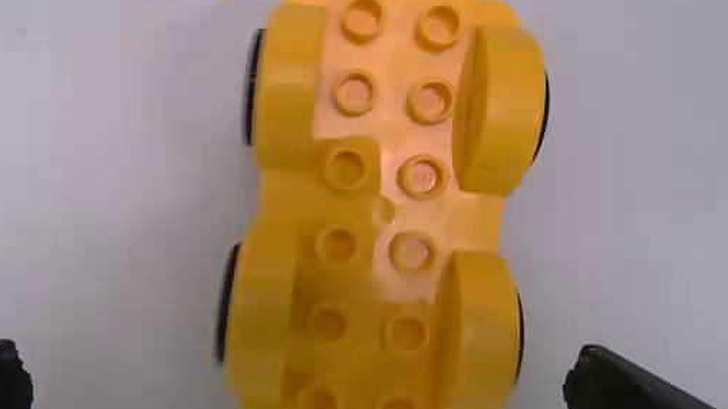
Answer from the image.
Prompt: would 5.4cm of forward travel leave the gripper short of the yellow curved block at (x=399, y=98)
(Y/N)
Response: N

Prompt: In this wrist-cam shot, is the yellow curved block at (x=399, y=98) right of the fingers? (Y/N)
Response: Y

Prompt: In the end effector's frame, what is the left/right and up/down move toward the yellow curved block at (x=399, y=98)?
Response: 2.2cm to the right, 3.6cm up

